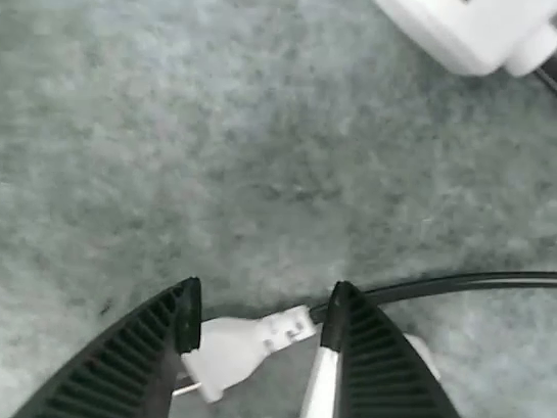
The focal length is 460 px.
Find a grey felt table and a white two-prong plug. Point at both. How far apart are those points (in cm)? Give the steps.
Grey felt table: pixel (55, 129), depth ≈ 13.6 cm
White two-prong plug: pixel (244, 344), depth ≈ 13.9 cm
Offset in the image plane ≈ 8.5 cm
Depth offset = 13.9 − 13.6 = 0.3 cm
Distance = √(offset in the image plane² + depth offset²) = √(8.5² + 0.3²) = 8.5 cm
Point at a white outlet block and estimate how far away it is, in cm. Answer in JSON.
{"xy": [454, 15], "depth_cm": 9.3}
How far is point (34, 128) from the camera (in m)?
0.137
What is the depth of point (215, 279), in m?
0.142
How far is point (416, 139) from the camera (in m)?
0.120
